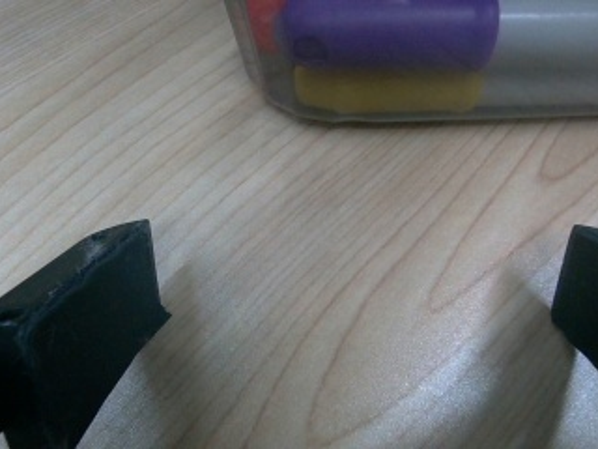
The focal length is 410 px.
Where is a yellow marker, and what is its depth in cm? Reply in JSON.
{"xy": [342, 90], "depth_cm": 10.5}
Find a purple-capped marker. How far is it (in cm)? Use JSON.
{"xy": [339, 32], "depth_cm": 8.6}
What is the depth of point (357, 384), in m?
0.091
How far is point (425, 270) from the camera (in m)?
0.102
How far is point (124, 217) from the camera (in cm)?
10.7
